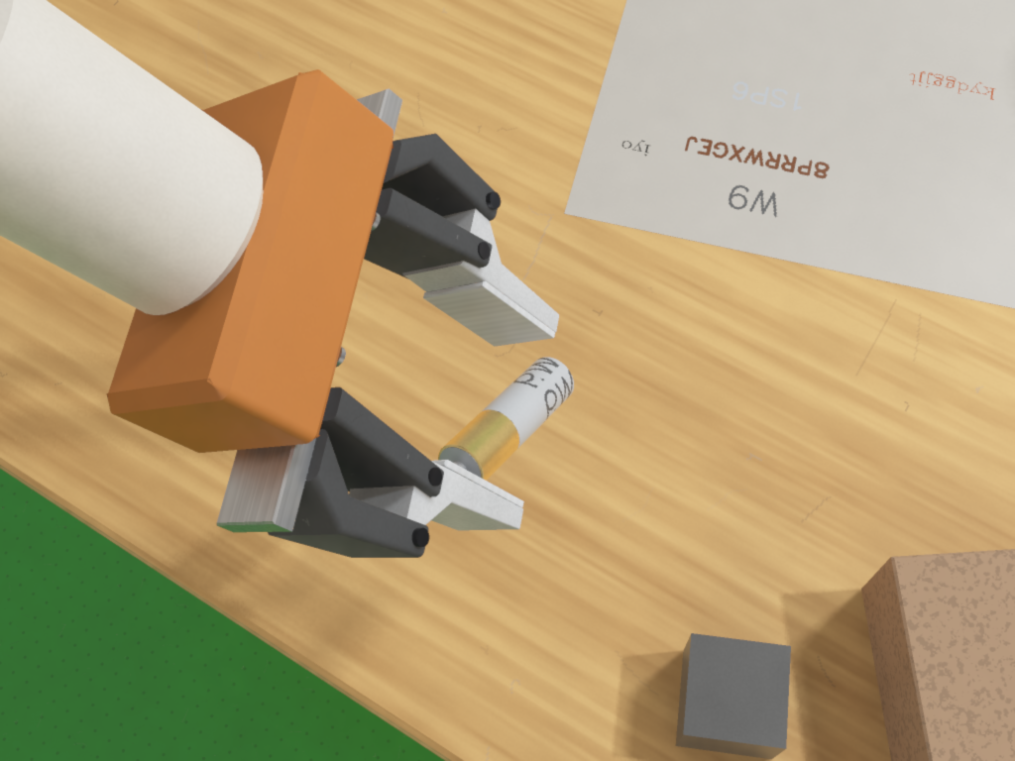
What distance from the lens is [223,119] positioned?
0.891 ft

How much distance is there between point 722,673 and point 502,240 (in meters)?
0.188

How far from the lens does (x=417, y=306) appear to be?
460mm

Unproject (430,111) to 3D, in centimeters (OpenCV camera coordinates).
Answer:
(-3.2, -11.1, 49.7)

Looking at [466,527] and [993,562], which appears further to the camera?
[993,562]

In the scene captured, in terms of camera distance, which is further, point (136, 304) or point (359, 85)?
point (359, 85)

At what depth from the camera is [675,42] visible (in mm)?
506

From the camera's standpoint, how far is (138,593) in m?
1.261

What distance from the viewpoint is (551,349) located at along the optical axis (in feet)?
1.479

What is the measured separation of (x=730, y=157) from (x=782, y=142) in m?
0.022

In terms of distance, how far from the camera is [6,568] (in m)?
1.278

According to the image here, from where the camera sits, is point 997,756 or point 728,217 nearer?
point 997,756

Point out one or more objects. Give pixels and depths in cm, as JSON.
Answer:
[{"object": "battery", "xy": [509, 418], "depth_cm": 32.3}]

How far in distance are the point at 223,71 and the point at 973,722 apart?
0.380 meters

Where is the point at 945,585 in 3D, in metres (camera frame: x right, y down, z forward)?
(0.133, 0.062, 0.367)

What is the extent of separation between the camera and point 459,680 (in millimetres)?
403

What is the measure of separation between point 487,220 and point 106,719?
1051mm

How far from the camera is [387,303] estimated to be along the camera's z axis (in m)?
0.462
